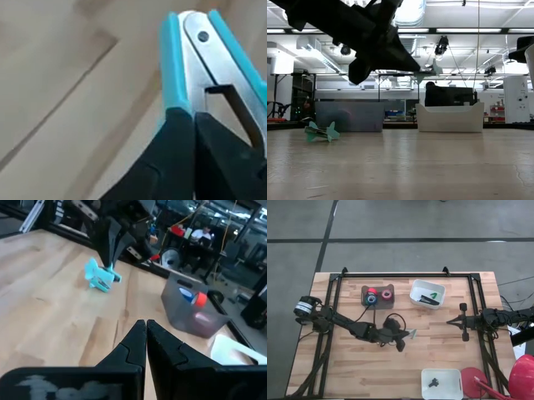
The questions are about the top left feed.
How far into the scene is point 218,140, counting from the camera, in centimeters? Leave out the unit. 8.7
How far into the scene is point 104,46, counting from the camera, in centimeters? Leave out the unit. 27.4
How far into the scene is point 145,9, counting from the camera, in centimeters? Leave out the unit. 30.7
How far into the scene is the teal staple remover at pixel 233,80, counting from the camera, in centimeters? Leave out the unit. 12.7
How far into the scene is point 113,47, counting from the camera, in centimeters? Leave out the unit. 27.6
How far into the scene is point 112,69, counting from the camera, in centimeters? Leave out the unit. 26.6
